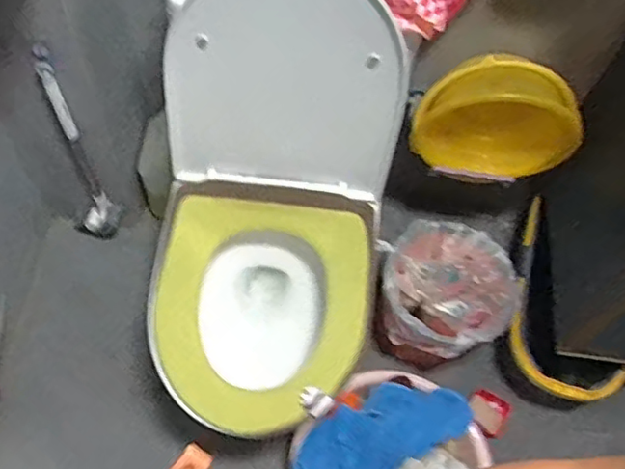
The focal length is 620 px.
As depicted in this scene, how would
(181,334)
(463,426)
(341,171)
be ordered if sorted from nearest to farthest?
(181,334)
(341,171)
(463,426)

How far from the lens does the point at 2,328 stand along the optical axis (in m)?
1.166

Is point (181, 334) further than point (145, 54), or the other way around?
point (145, 54)

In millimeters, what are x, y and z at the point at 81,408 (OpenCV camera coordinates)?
(-489, 368, 1282)

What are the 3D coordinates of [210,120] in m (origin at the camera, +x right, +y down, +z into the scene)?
(-0.170, -0.190, 1.019)

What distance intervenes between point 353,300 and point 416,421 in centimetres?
29.4

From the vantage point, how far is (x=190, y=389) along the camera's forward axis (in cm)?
95.4

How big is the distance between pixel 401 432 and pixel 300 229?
43.9cm

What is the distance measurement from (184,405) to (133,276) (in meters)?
0.534

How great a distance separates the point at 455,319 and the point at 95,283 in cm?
77.2

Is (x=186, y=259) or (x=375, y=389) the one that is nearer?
(x=186, y=259)

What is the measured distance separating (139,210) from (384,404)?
0.690 metres

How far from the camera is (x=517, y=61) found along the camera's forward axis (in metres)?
1.102

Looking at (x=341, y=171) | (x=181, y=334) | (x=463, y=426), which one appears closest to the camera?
(x=181, y=334)

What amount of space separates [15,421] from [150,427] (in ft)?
0.896

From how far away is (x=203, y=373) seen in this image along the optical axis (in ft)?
3.190

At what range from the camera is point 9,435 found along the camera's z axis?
1243 mm

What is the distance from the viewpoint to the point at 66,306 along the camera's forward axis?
1.278m

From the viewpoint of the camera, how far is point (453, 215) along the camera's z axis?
179.0cm

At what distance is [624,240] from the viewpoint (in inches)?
48.30

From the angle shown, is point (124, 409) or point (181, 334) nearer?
point (181, 334)

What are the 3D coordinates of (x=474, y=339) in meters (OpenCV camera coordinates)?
(0.299, 0.194, 1.153)

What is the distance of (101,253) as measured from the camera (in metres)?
1.375
